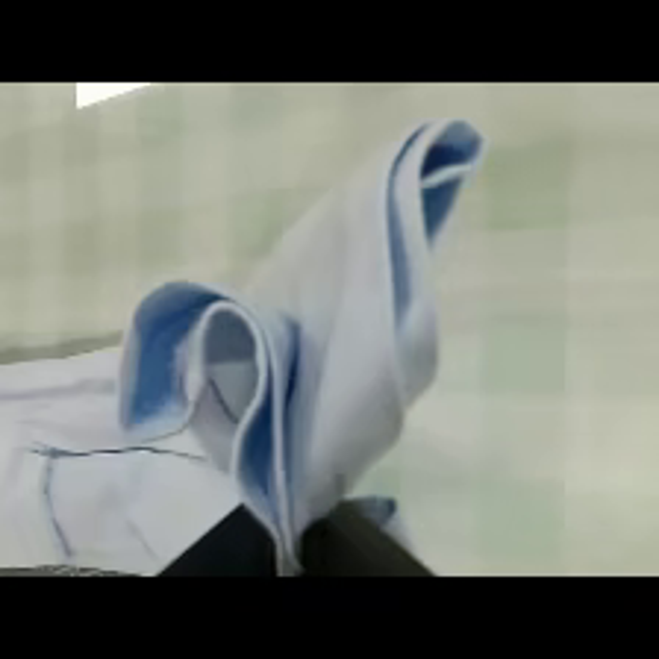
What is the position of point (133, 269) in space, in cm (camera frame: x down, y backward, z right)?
(-6.5, -44.2, -10.0)

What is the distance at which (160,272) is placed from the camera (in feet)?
1.408

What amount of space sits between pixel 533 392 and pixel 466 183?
0.340ft

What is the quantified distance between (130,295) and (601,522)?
1.000 feet

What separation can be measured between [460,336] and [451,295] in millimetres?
21

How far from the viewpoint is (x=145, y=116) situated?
44.2 centimetres

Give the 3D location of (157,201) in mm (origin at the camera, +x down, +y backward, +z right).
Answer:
(-106, -431, -83)

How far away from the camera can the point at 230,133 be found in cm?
39.7

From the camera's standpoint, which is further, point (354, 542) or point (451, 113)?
point (451, 113)

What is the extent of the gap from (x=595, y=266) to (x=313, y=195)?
5.87 inches

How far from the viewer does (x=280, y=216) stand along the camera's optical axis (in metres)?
0.378

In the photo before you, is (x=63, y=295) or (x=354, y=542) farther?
(x=63, y=295)

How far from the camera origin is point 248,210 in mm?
390

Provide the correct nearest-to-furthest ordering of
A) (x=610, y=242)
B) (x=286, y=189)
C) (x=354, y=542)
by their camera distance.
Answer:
(x=354, y=542) < (x=610, y=242) < (x=286, y=189)

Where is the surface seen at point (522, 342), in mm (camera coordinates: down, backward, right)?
(-11, -305, 106)

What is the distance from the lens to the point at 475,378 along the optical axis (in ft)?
1.032

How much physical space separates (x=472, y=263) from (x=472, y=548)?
0.438 ft

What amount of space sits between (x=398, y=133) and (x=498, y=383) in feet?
0.441

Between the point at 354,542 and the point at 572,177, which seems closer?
the point at 354,542

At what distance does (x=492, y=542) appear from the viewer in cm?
30.8

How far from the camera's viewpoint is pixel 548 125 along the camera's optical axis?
0.297 meters

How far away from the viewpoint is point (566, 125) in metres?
0.293

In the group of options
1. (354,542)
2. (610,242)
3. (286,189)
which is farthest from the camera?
(286,189)
